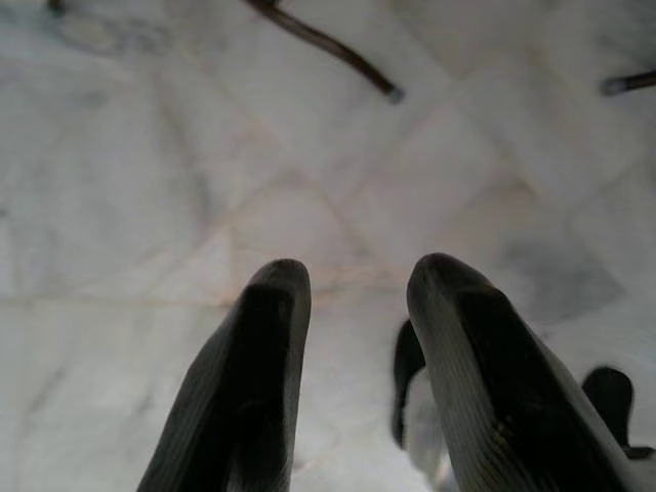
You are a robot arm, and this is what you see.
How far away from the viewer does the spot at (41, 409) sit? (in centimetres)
73.9 cm
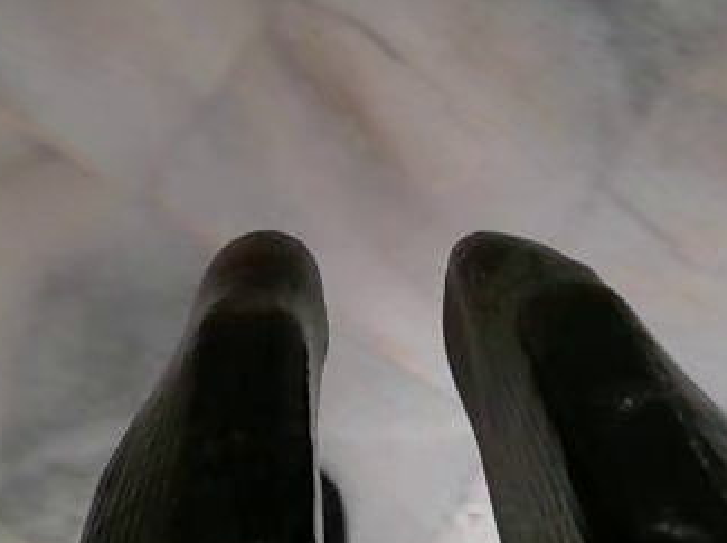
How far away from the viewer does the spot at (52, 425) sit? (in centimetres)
65.9 cm
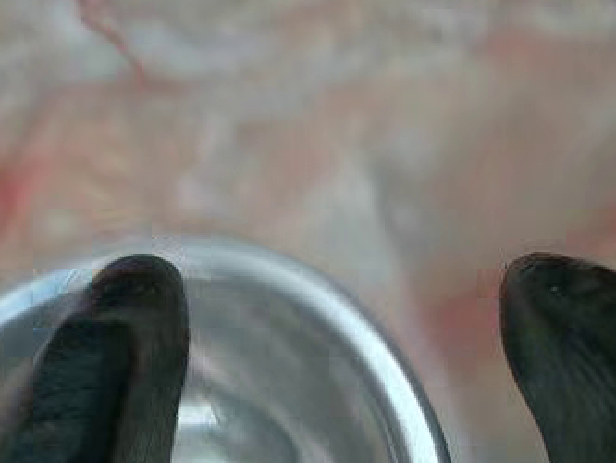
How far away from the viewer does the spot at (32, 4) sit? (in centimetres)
32.7 cm
